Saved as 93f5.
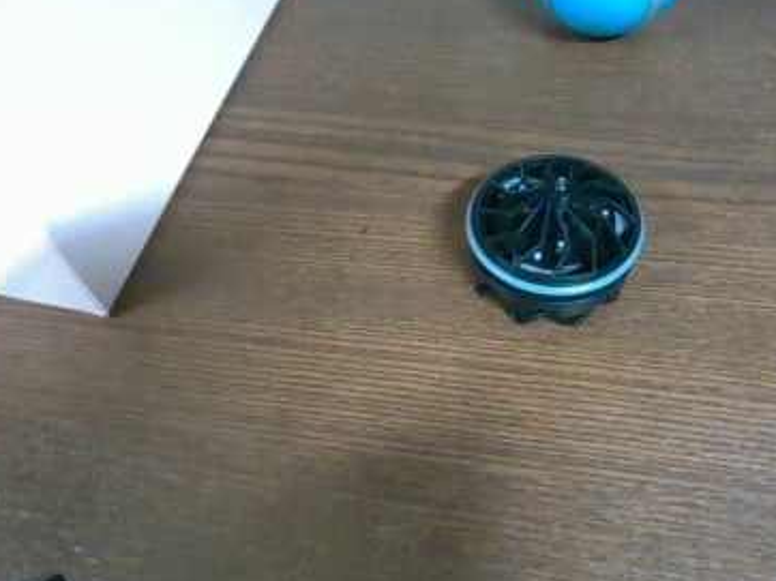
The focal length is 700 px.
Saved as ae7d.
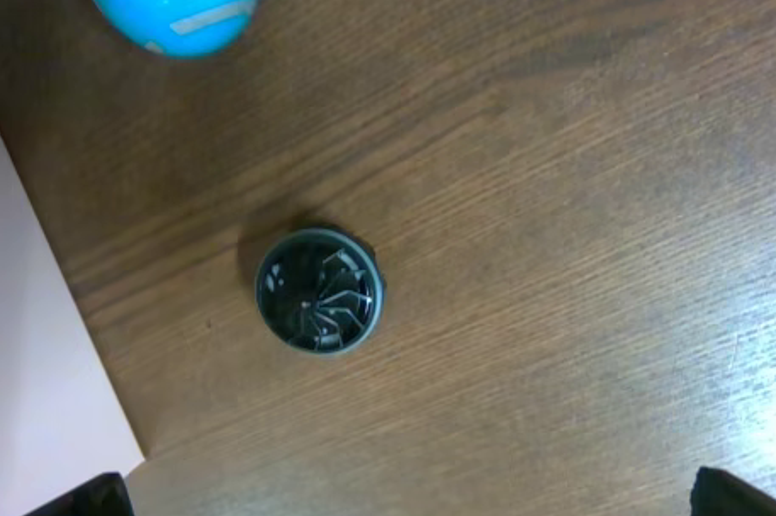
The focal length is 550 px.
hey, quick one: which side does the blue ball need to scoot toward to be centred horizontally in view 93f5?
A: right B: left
B
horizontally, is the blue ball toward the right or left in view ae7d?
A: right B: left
B
